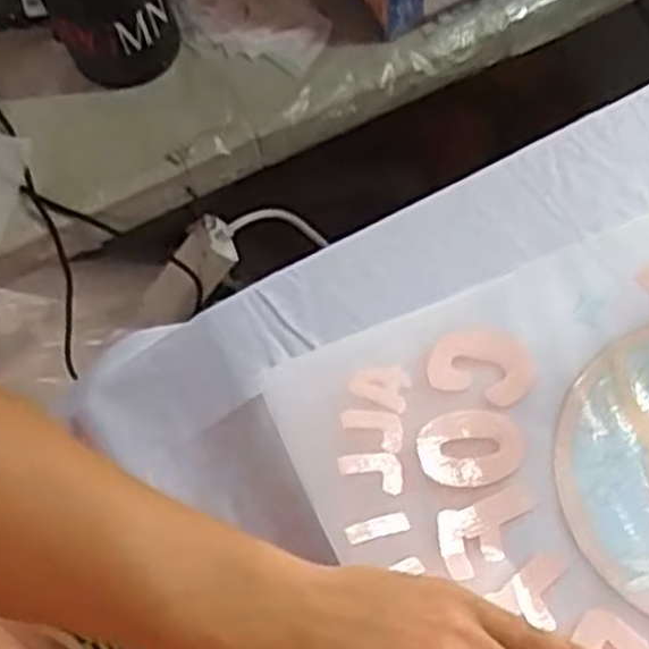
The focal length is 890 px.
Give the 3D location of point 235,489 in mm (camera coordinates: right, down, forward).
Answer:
(-42, 79, 428)

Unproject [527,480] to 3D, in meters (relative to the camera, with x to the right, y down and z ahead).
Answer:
(0.094, 0.072, 0.405)

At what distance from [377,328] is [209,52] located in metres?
0.345

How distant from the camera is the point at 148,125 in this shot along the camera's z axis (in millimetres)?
667

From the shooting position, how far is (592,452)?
409 millimetres

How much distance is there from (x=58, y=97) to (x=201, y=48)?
0.364ft

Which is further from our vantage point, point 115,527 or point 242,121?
point 242,121

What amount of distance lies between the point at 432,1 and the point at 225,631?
1.651ft

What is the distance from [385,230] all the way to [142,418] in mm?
155

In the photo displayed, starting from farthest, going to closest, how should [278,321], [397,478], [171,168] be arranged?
[171,168] > [278,321] > [397,478]

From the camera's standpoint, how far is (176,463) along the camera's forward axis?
1.441 ft

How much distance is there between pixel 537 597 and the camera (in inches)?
15.10

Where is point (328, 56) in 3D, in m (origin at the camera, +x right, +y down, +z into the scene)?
(0.004, -0.200, 0.685)

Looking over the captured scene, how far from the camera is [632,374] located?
1.386 feet

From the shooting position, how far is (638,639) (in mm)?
373

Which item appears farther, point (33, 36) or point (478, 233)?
point (33, 36)

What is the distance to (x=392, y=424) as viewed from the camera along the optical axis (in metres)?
0.411

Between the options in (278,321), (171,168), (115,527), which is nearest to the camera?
(115,527)

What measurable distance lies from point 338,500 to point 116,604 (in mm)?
111

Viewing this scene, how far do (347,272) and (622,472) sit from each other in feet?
0.544

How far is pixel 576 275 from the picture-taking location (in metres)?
0.449

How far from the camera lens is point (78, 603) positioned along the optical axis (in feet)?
1.048

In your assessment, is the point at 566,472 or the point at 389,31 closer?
the point at 566,472
